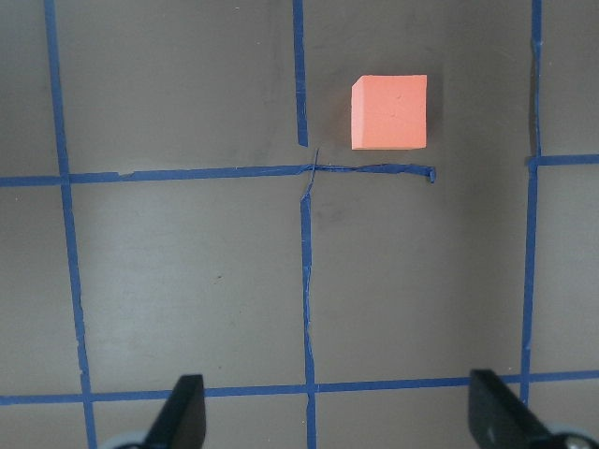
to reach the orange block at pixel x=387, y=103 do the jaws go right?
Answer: yes
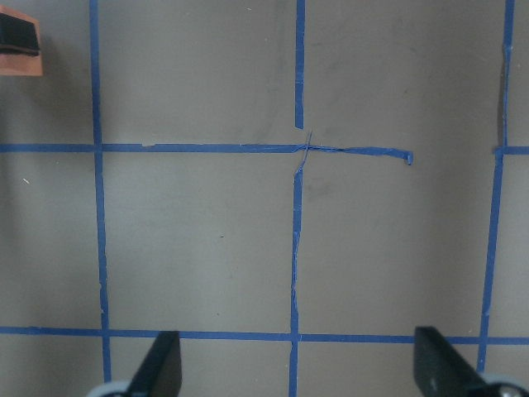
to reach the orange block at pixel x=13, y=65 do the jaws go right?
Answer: no
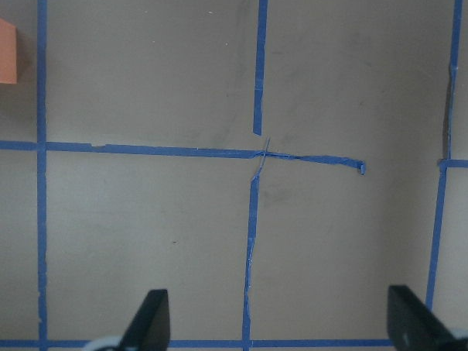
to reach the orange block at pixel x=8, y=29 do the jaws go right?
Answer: no
